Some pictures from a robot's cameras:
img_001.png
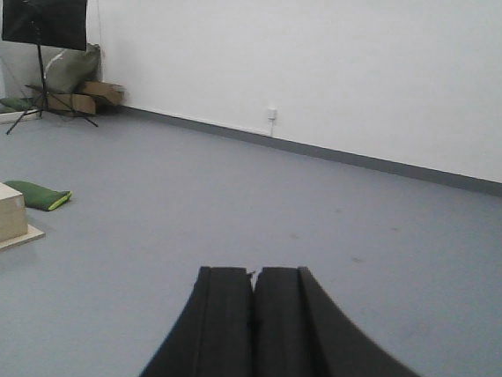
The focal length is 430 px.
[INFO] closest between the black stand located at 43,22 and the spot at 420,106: the spot at 420,106
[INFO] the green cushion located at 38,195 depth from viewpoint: 8 feet
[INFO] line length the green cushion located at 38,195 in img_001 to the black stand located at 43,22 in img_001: 8 feet
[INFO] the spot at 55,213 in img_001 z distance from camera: 8 feet
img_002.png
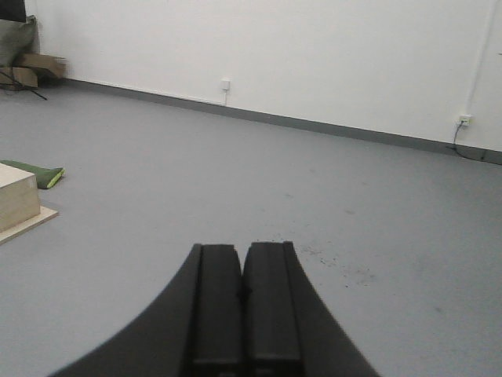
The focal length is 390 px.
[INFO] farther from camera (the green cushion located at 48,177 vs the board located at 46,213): the green cushion
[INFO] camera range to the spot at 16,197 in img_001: 7 feet
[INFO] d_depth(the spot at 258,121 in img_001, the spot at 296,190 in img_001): 3 feet
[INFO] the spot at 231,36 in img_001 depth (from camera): 13 feet
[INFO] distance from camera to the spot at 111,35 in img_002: 13 feet
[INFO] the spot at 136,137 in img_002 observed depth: 10 feet
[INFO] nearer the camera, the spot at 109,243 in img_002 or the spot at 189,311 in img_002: the spot at 189,311 in img_002
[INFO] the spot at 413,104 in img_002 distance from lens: 10 feet
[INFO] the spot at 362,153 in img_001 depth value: 11 feet
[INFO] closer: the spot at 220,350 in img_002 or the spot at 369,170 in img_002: the spot at 220,350 in img_002
